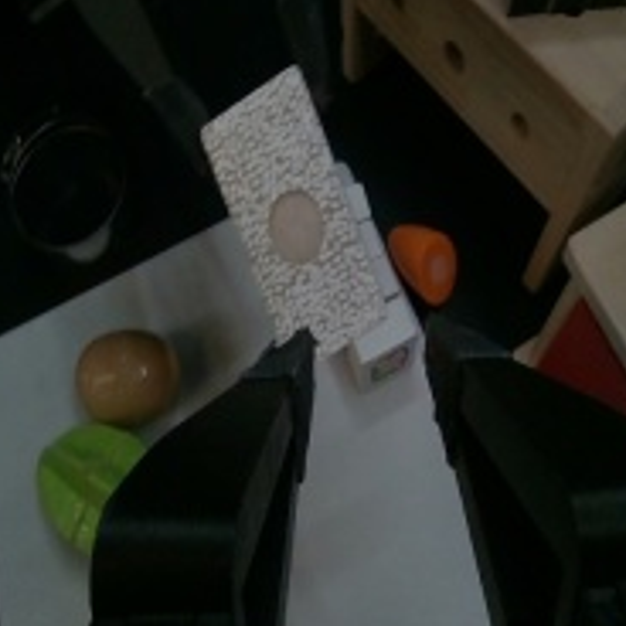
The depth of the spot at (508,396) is 9.7 centimeters.
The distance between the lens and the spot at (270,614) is 10.5 centimeters.
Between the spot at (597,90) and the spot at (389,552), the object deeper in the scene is the spot at (389,552).
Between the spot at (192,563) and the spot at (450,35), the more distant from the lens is the spot at (450,35).
